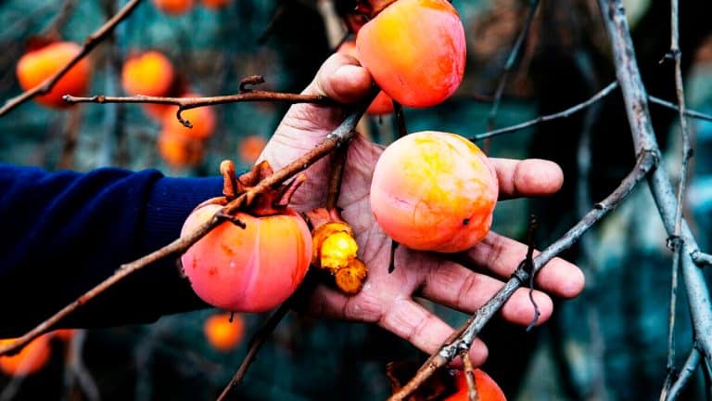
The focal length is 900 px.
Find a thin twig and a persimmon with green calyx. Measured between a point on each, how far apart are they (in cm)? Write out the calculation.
Thin twig: pixel (206, 101), depth ≈ 44.9 cm
Persimmon with green calyx: pixel (249, 247), depth ≈ 45.5 cm
Offset in the image plane ≈ 7.6 cm
Depth offset = 45.5 − 44.9 = 0.6 cm
Distance = √(offset in the image plane² + depth offset²) = √(7.6² + 0.6²) = 7.6 cm
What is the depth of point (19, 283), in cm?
62.1
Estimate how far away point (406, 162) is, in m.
0.477
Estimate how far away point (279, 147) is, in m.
0.613
